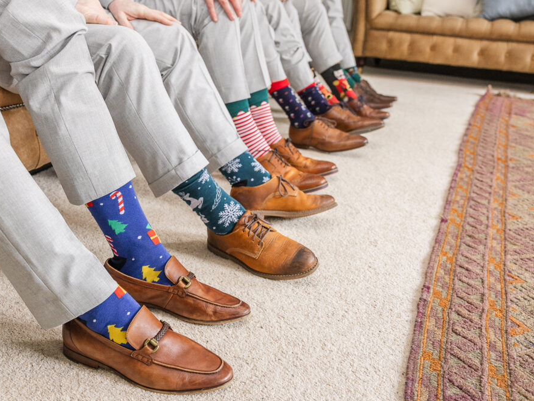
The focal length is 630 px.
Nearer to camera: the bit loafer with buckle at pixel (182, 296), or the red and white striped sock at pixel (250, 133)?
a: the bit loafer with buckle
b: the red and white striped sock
a
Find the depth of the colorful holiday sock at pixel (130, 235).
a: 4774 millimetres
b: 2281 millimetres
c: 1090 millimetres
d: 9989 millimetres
c
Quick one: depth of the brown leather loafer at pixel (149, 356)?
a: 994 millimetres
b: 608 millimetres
a
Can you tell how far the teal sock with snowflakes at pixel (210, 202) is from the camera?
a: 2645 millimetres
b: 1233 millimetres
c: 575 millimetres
b
